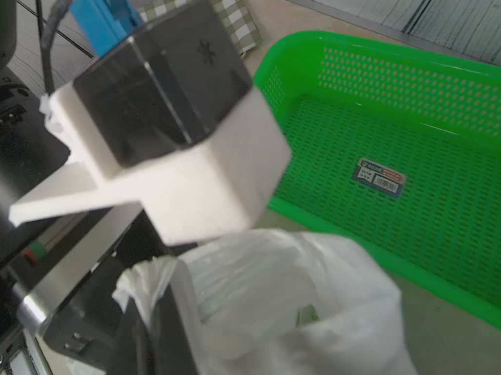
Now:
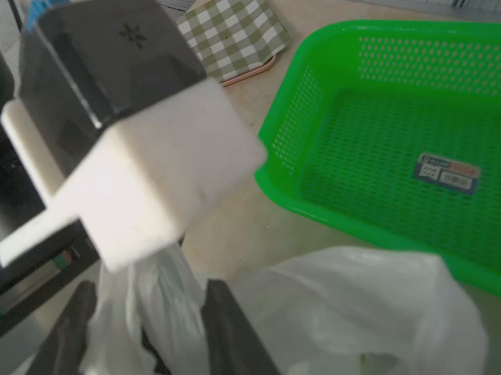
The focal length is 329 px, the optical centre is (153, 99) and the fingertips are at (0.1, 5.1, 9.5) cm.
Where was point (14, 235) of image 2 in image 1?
[42, 202]
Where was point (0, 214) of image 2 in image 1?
out of view
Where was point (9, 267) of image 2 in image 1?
[24, 226]
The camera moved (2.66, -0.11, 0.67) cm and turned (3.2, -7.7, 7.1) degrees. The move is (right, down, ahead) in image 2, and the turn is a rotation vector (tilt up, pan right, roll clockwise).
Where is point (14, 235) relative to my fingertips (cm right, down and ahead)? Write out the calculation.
Match in image 1: (42, 202)
Lens distortion: small
Corrected for the turn = (42, 202) rotated by (-3.2, 7.7, -7.1) degrees = (102, 229)
Parallax in x = 102 - 14 = 88 px
Pixels from centre = 102 - 153 = -51 px
Depth = (focal length * move right - pixels from centre * move ahead) / parallax = (329 * 2.66 - (-51) * 0.67) / 88 = (875.14 - (-34.17)) / 88 = 909.31 / 88 = 10.3 cm
Right of the camera ~ -4.3 cm
Down from the camera ~ 4.0 cm
From the fingertips = (right, down, depth) - fingertips = (-4.3, 4.0, 10.3) - (0.1, 5.1, 9.5) = (-4.4, -1.1, 0.8) cm
Between the fingers? maybe
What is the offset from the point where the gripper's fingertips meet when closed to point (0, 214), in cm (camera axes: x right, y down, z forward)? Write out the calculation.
Match in image 1: out of view, so can't triangulate
Depth ~ 13.6 cm
Right of the camera ~ -6.3 cm
Down from the camera ~ 4.4 cm
From the fingertips = (right, down, depth) - fingertips = (-6.3, 4.4, 13.6) - (0.1, 5.1, 9.5) = (-6.4, -0.7, 4.1) cm
Between the fingers? no
